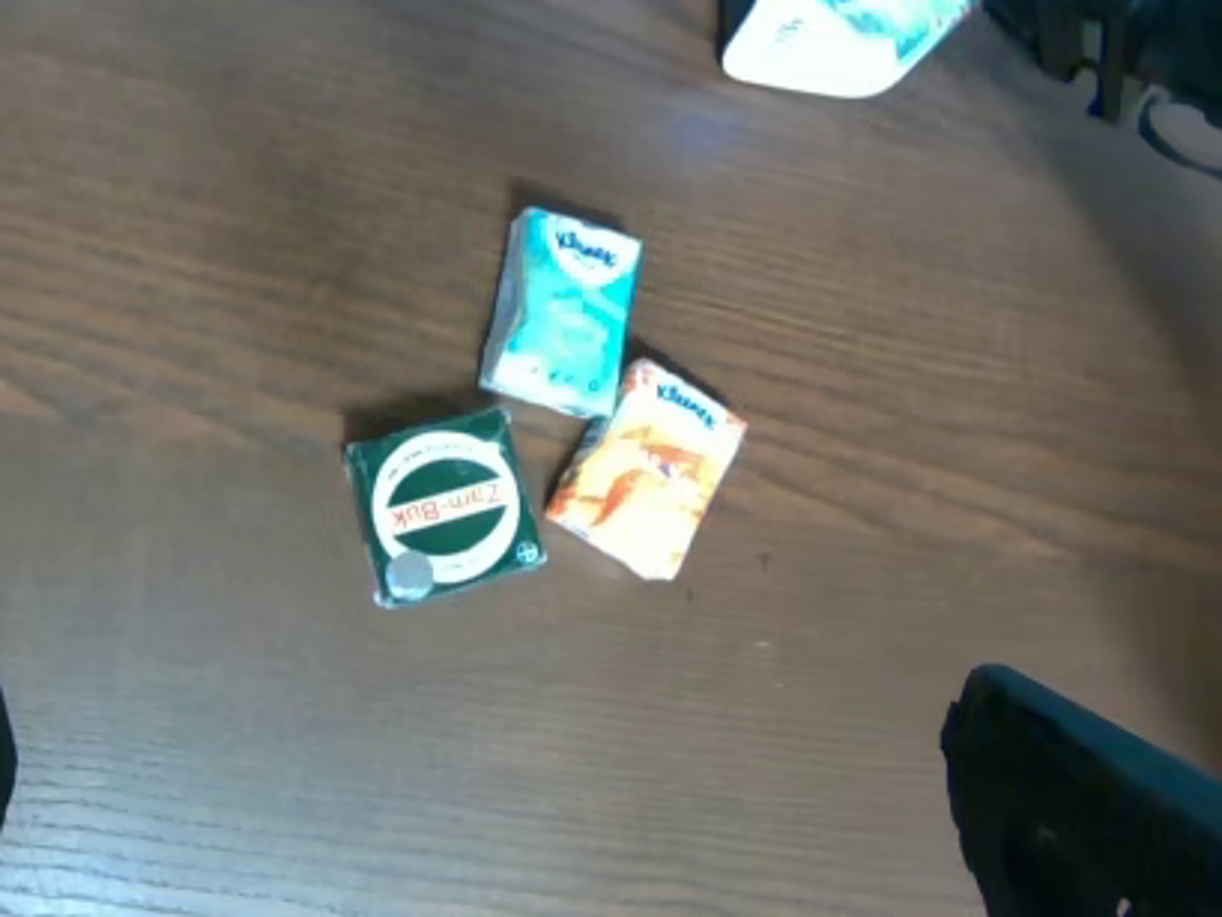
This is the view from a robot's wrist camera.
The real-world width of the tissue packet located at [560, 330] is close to 0.052 meters.
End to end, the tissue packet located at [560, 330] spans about 0.076 meters.
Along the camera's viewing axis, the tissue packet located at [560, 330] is 0.375 meters out.
